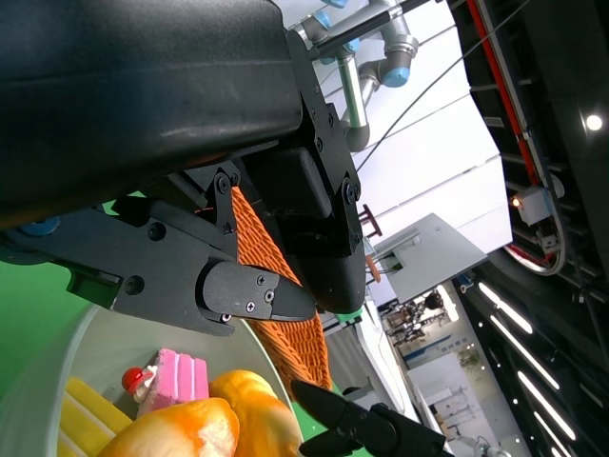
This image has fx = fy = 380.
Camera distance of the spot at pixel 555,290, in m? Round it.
5.2

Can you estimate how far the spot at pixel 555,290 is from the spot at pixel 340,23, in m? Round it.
5.4

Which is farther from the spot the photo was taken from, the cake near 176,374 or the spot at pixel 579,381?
spot at pixel 579,381

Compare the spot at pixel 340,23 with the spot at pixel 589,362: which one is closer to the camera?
spot at pixel 340,23

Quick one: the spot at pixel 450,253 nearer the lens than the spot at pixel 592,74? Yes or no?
yes

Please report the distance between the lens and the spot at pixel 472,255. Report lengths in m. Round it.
1.3

